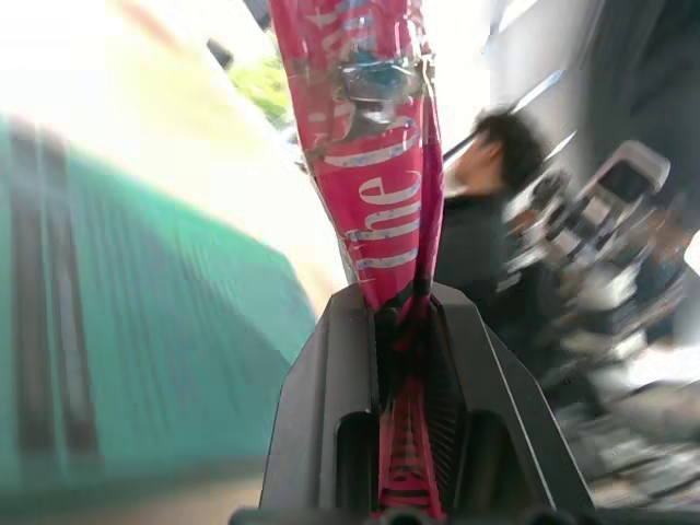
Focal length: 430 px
Please estimate how far pixel [339, 312] lies from pixel [400, 197]. In cm, please. Number only.
=> 2.1
What's the distance between pixel [462, 488] and pixel [418, 229] in cm? Number only.
=> 4.1
What's the depth of pixel [349, 374] in this frame in cm? Number only.
=> 6.3
From the viewpoint of this shot, is pixel [339, 312] under 3 centimetres away? Write 1 for yes and 0 for no.
=> 0
How far into the scene is pixel [462, 487], counting from the camera in cm? Number only.
=> 6.6
Under 10 centimetres from the camera, pixel [400, 197]? Write 1 for yes and 0 for no.
=> 1
